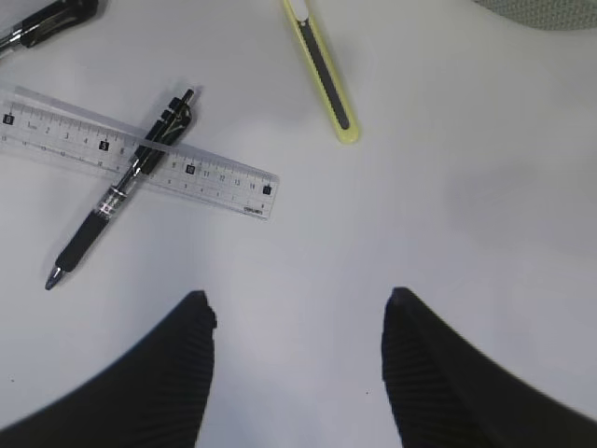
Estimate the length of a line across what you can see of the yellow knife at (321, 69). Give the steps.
True size ≈ 1.5 cm
Opposite edges: (311, 74), (333, 65)
Size in the image = sqrt((333 - 311)^2 + (74 - 65)^2) = 24 px
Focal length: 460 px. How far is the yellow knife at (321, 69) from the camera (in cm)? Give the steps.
Distance from the camera = focal length * true size / size in the image = 460 * 1.5 / 24 = 28.8 cm
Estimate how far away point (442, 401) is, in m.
0.079
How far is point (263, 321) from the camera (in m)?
0.304
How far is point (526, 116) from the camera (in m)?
0.317
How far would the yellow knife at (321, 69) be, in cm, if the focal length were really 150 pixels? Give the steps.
Distance from the camera = focal length * true size / size in the image = 150 * 1.5 / 24 = 9.4 cm
